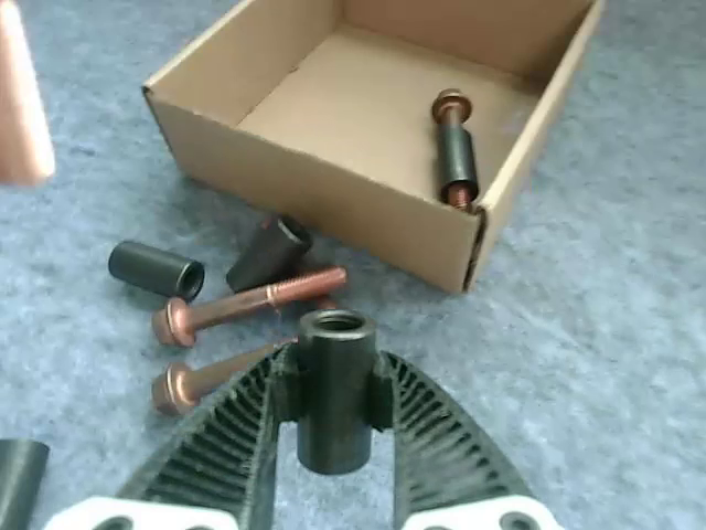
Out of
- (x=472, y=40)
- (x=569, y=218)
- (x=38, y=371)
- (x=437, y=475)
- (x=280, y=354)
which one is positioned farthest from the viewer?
(x=472, y=40)

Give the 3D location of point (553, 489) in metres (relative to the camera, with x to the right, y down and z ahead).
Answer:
(0.061, 0.073, 0.163)

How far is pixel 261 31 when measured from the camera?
0.25m

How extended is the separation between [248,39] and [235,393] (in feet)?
0.66

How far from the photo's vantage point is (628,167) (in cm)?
24.2

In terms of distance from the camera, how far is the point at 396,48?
0.30 metres

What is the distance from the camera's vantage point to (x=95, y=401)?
0.18 m

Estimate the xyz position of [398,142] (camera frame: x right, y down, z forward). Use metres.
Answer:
(0.017, -0.063, 0.254)

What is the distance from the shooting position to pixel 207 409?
0.315 feet

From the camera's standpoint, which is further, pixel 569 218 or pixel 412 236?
pixel 569 218

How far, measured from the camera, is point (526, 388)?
182 millimetres

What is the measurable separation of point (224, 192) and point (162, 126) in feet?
0.13

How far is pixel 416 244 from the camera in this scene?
190 millimetres

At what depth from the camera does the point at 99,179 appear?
248mm

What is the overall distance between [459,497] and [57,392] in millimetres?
168

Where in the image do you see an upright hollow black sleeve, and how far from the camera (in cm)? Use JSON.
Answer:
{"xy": [334, 430], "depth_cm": 11.6}

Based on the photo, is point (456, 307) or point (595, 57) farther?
point (595, 57)

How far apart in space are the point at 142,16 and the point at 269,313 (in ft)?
0.82
